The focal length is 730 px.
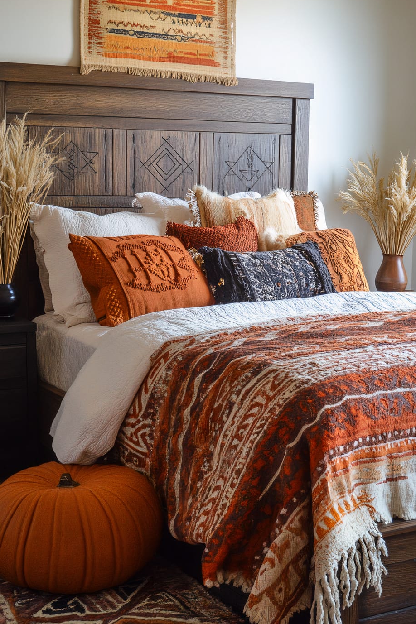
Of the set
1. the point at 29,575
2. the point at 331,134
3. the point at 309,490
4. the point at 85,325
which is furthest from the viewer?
the point at 331,134

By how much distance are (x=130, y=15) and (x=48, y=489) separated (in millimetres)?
2385

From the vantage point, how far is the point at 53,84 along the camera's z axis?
330cm

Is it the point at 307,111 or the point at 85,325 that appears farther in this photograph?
the point at 307,111

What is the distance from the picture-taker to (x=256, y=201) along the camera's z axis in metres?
3.33

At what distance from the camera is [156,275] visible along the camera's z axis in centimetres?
276

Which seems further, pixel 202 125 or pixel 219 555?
pixel 202 125

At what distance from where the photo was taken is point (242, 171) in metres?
3.79

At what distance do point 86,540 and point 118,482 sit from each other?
0.66ft

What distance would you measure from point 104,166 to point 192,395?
1.73 meters

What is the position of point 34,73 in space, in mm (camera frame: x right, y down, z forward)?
(-767, -1055, 3231)

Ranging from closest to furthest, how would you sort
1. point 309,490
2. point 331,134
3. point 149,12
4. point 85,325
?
point 309,490
point 85,325
point 149,12
point 331,134

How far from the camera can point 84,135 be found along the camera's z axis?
338 cm

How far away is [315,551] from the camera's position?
5.22 feet

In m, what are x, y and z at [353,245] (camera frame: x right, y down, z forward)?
(0.66, -0.30, 3.29)

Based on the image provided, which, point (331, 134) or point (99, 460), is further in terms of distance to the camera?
point (331, 134)

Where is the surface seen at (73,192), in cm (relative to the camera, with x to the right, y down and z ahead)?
(-62, -56, 338)

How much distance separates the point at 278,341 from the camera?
7.04 ft

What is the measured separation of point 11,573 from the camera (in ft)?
6.59

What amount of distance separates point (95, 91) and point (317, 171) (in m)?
1.39

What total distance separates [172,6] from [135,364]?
83.7 inches

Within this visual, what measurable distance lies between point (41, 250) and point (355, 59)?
2.23 meters

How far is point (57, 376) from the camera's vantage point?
2889 millimetres
